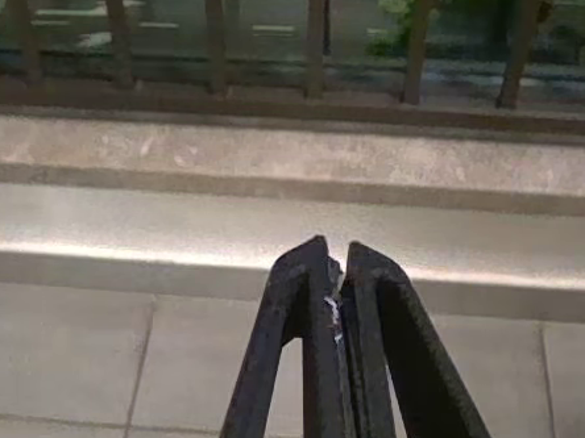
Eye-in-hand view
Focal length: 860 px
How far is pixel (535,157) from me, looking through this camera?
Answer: Approx. 1.17 metres.
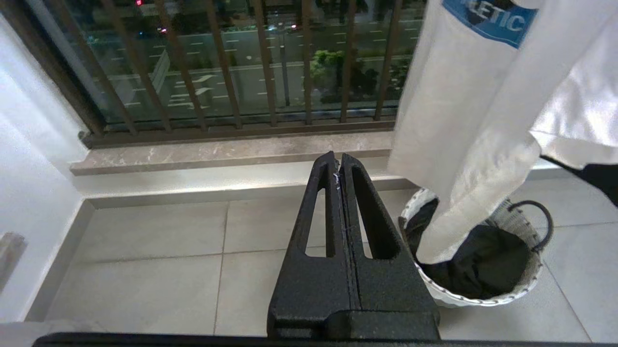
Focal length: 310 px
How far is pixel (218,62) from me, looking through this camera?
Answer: Approx. 0.99 metres.
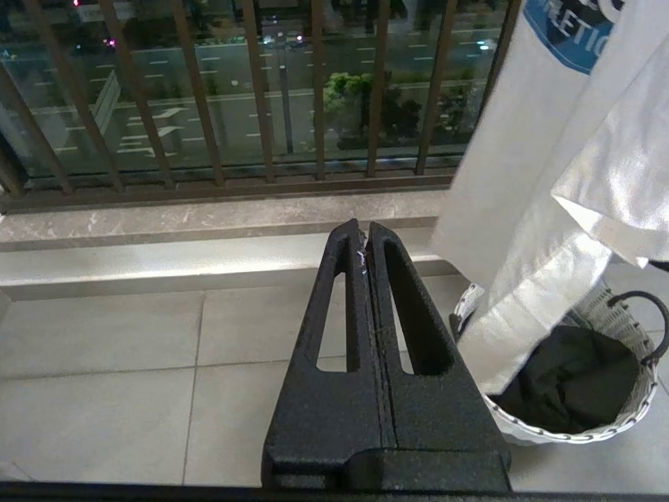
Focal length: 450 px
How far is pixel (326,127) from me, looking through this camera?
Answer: Approx. 1.09 metres.
